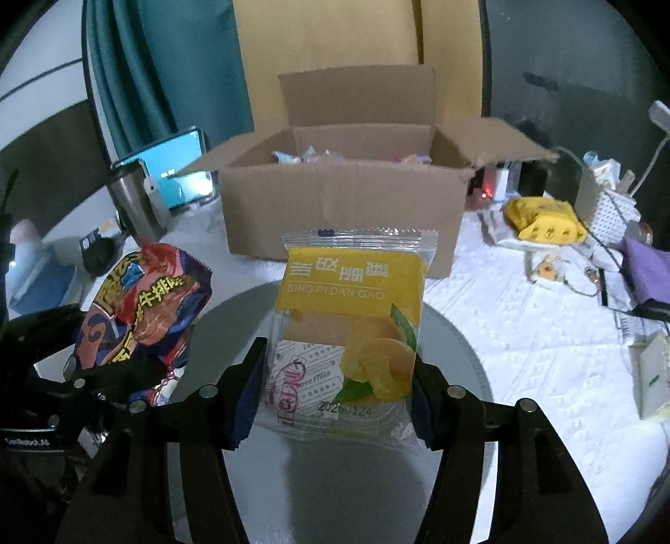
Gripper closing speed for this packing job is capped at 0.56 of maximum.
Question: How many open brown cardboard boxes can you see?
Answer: Just one.

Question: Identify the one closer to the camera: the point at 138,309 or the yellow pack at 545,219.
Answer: The point at 138,309.

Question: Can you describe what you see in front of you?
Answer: Black gripper jaws are around a yellow and clear food packet, with an open cardboard box behind it, a colourful snack bag to the left and assorted clutter on a white-covered table.

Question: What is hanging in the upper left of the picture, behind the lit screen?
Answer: It is a teal curtain.

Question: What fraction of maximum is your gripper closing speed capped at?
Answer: 0.56 of maximum

